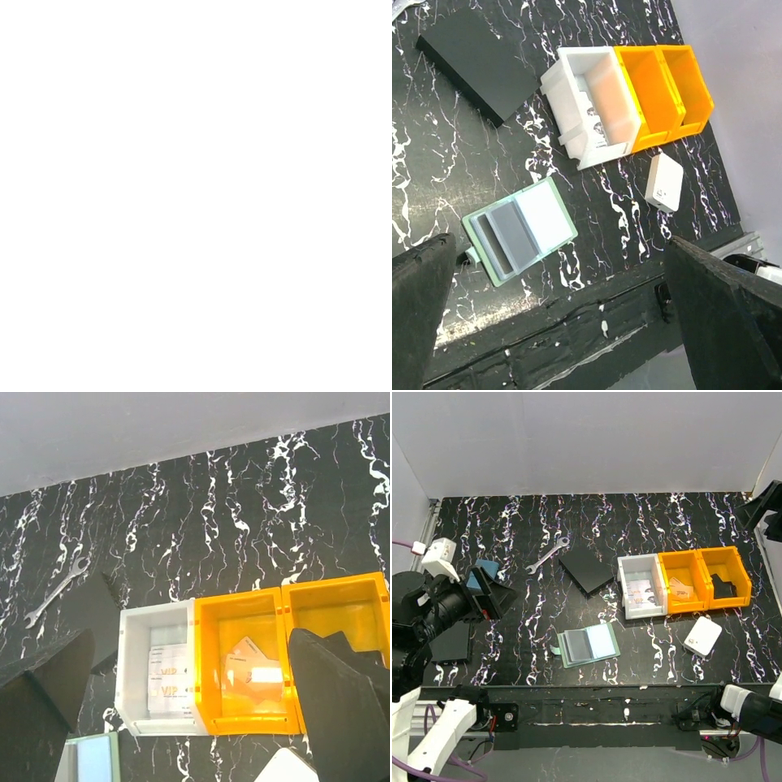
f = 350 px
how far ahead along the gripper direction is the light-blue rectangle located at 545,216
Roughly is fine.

About 236 millimeters.

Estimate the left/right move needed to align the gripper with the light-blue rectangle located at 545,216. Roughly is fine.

25 millimeters left.

